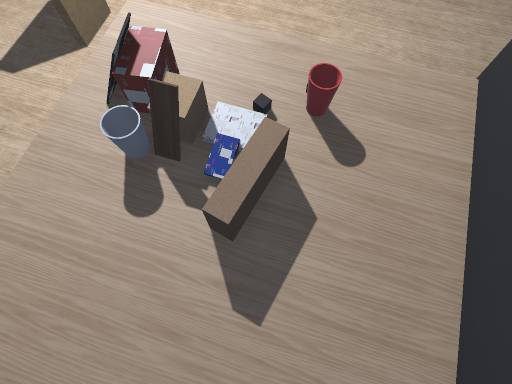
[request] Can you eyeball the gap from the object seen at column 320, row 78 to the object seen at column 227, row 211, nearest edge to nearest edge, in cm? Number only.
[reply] 12
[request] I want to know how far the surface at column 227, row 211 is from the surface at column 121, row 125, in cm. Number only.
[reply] 32
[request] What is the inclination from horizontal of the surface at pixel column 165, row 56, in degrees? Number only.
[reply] 90
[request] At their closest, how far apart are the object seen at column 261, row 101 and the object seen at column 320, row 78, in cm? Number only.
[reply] 8
